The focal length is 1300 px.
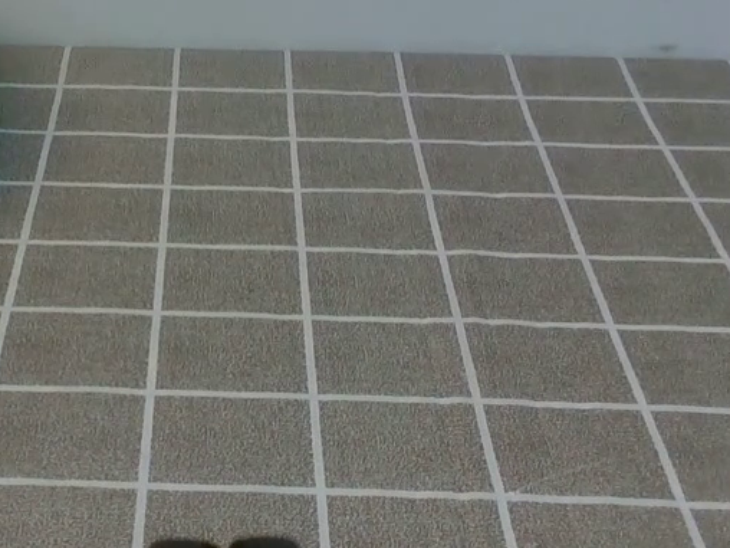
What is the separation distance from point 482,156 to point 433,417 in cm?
16.6

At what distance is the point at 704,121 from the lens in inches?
22.20

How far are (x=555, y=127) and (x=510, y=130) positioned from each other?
19 millimetres

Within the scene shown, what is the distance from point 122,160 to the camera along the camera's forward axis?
49.9 cm

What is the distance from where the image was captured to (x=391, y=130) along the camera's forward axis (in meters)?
0.54

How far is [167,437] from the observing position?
0.37 metres

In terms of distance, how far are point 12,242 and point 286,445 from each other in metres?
0.14

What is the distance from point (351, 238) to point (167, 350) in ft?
0.30

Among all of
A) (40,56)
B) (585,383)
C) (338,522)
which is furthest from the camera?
(40,56)

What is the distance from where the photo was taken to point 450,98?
1.857ft

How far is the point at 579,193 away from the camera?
1.657ft

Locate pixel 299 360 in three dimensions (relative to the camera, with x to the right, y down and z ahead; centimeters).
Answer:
(-2.0, 2.7, 40.3)

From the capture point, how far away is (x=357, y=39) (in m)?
0.59

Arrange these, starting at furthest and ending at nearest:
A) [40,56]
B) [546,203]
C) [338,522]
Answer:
[40,56]
[546,203]
[338,522]

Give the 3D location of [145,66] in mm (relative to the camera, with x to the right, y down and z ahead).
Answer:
(-97, -92, 574)

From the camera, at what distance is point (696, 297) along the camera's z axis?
451mm

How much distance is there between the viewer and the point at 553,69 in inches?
23.58

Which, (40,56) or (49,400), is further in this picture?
(40,56)

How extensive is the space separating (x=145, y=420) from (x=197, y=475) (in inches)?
1.11

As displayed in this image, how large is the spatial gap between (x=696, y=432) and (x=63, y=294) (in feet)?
0.65

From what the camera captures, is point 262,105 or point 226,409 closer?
point 226,409

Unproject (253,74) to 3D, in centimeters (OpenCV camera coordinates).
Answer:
(-4.9, -8.8, 57.5)
